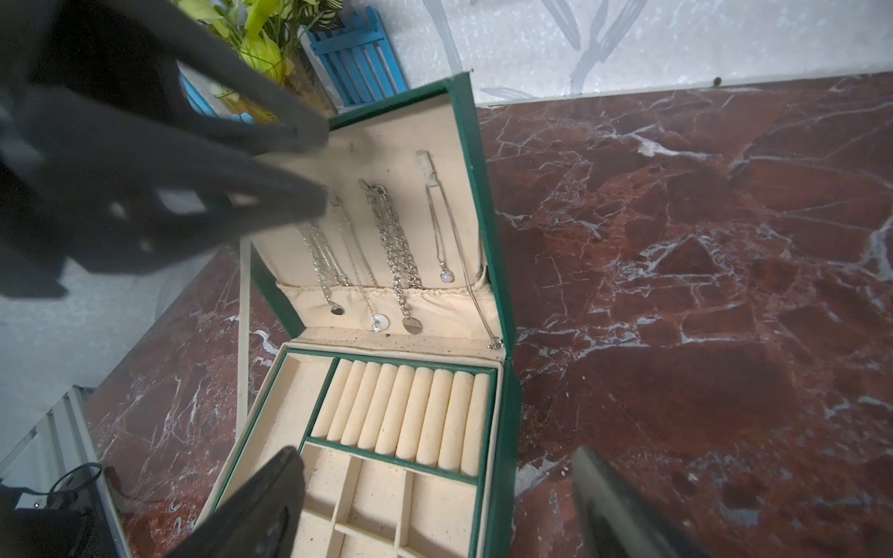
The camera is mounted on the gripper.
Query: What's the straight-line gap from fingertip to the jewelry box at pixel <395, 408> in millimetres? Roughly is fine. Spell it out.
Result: one hundred fifty-five millimetres
